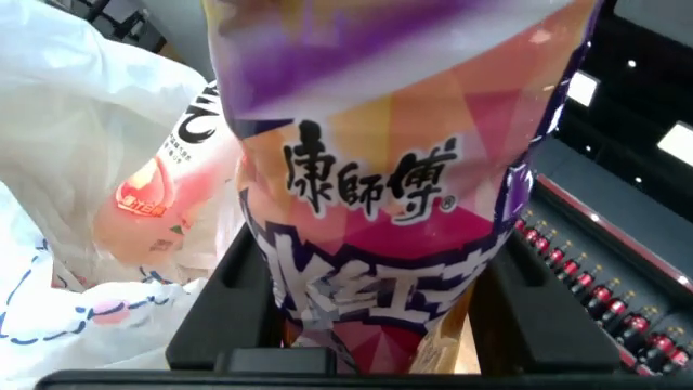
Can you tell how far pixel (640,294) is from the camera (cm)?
169.8 centimeters
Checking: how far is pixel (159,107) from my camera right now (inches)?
12.1 inches
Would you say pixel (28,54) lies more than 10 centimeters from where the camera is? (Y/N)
Y
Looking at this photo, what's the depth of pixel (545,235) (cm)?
190.1 centimeters
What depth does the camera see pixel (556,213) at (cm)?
200.6 centimeters
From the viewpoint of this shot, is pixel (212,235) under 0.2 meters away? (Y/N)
N
